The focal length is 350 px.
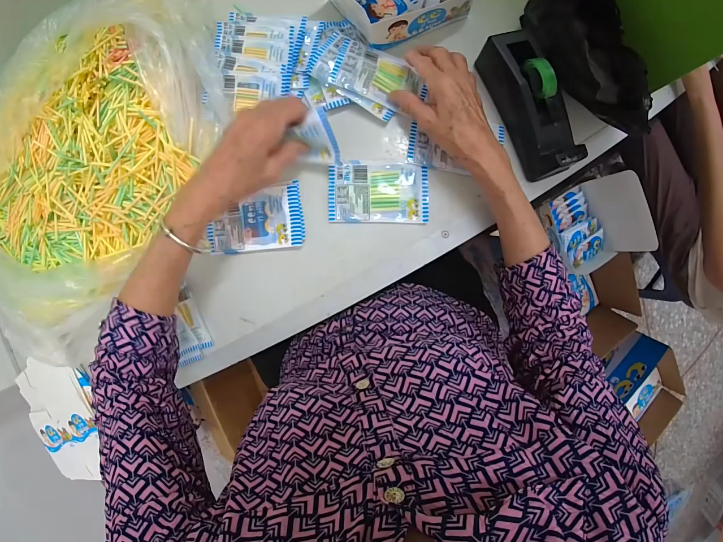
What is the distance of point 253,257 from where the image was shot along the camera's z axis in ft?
1.22

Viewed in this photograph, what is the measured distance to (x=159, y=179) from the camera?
0.36 meters

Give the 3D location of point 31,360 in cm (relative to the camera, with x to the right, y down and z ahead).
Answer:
(-59.5, 17.8, 40.4)

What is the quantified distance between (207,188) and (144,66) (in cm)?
21.6

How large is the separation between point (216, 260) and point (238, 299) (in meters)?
0.05

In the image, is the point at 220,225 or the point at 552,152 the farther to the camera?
the point at 220,225

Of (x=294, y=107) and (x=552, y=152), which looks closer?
(x=294, y=107)

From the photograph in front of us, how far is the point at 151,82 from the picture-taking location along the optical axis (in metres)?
0.30

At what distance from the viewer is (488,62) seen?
0.30 m

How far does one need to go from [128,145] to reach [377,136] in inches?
11.92

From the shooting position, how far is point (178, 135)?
0.34 meters

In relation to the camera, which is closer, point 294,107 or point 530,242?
point 294,107

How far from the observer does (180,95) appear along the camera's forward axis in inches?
12.69

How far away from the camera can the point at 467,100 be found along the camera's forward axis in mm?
278

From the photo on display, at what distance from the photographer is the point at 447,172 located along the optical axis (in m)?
0.35

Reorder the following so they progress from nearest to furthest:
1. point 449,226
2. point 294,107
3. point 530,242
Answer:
point 294,107 < point 530,242 < point 449,226

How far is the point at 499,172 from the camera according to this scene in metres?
0.29

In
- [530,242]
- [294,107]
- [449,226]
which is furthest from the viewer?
[449,226]

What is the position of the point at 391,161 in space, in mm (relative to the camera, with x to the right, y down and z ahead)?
(35, -114, 353)

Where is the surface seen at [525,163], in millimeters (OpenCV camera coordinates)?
(185, -114, 338)

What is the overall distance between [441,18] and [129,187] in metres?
0.41

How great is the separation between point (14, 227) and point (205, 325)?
32.9 centimetres

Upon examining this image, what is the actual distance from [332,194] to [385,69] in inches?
5.98
